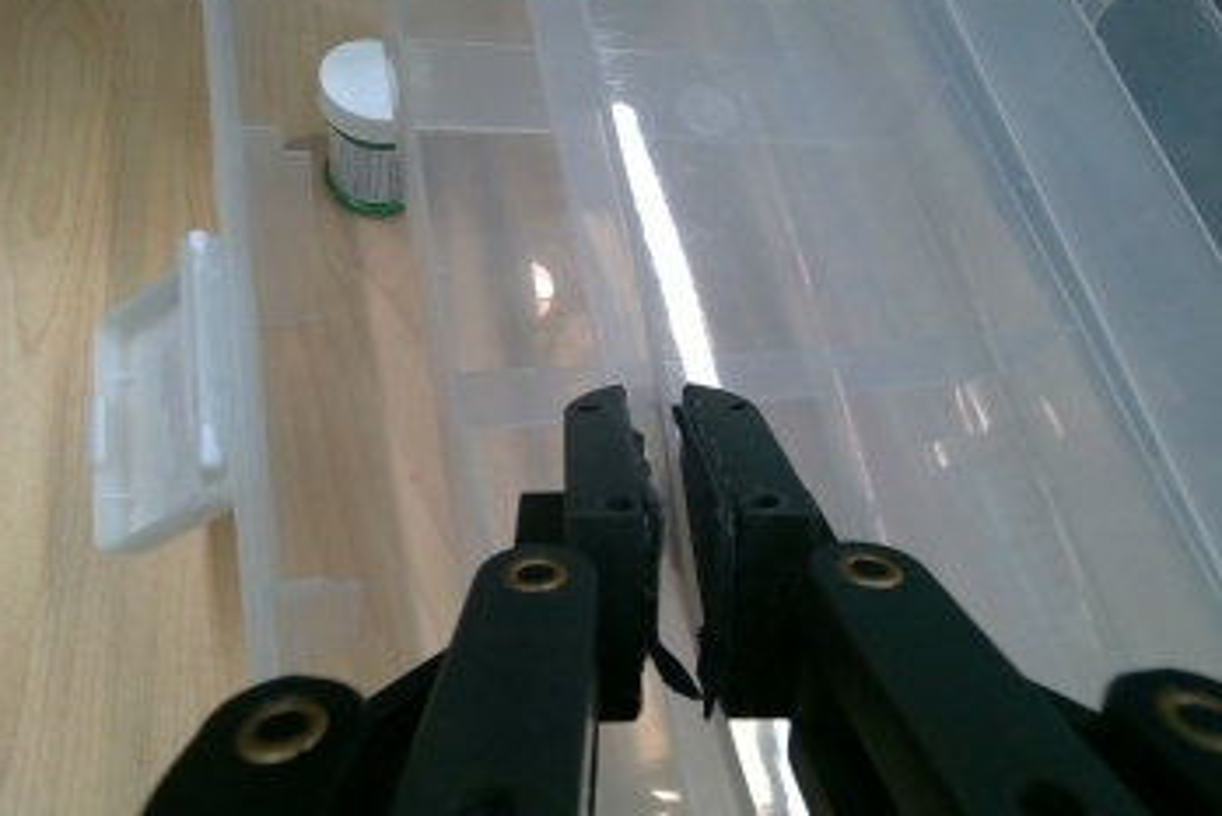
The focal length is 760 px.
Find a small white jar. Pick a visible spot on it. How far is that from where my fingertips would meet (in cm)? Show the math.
Where the fingertips would meet: at (650, 440), depth ~ 11.2 cm
Small white jar: at (362, 169), depth ~ 29.9 cm
Ahead = object depth - fingertip depth = 29.9 - 11.2 = 18.7 cm
Right of the fingertips ~ -9.8 cm
Down from the fingertips ~ -9.6 cm
Total distance = sqrt(ahead**2 + right**2 + down**2) = sqrt(18.7**2 + (-9.8)**2 + (-9.6)**2) = 23.2 cm
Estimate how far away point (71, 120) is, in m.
0.298
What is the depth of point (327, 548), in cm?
25.7
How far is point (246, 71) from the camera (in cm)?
33.2
